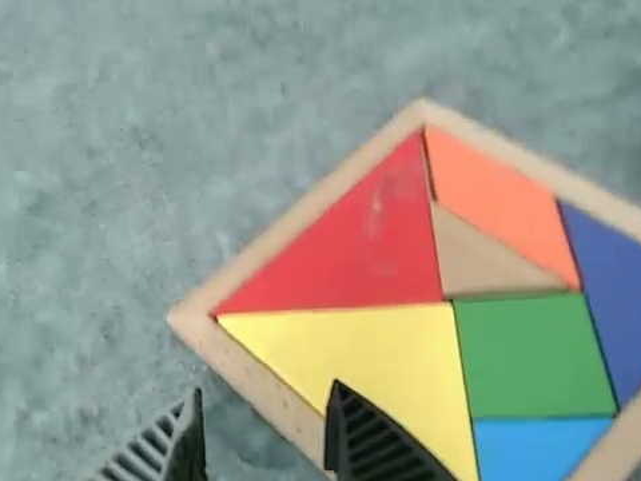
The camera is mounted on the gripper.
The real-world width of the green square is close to 4 centimeters.
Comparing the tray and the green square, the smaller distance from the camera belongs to the green square.
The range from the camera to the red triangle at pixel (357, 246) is 19 centimeters.
